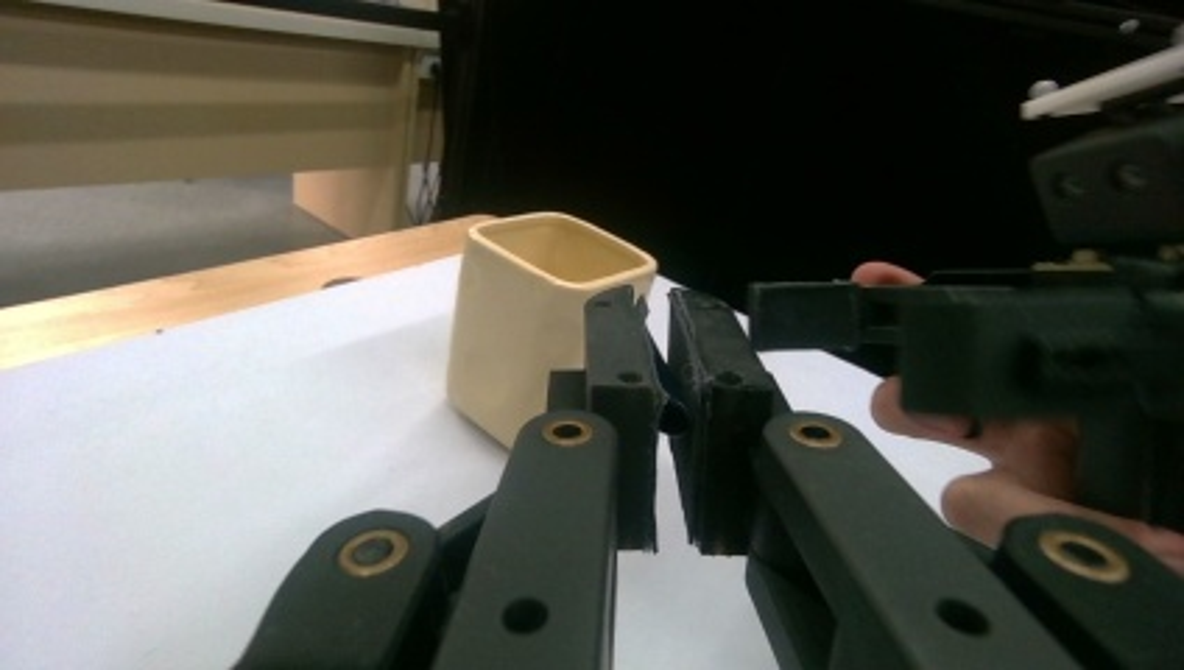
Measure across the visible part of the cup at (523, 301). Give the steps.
Physical size ≈ 12.4 cm
Edges: (448, 386), (591, 226)
Size in pixels = √((591 - 448)² + (386 - 226)²) = 215 px
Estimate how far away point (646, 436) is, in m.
0.084
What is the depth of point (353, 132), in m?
1.723
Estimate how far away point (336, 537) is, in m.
0.061
